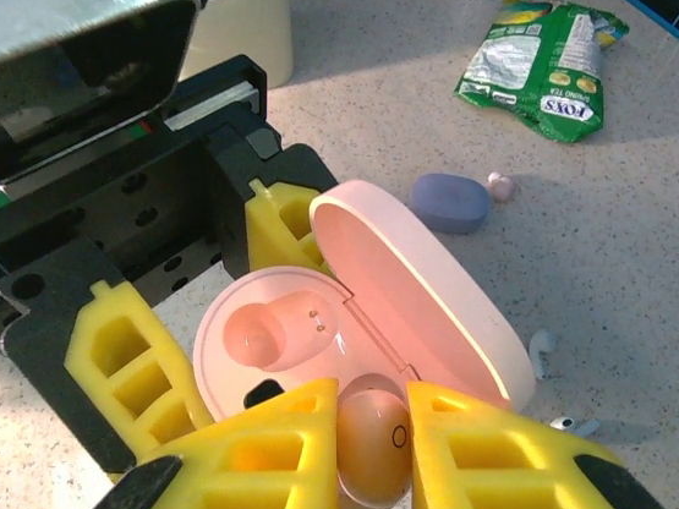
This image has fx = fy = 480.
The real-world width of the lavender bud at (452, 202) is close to 5.8 cm.
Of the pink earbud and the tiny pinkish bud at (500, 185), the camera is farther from the tiny pinkish bud.
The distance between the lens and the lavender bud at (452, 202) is 35.2 cm.
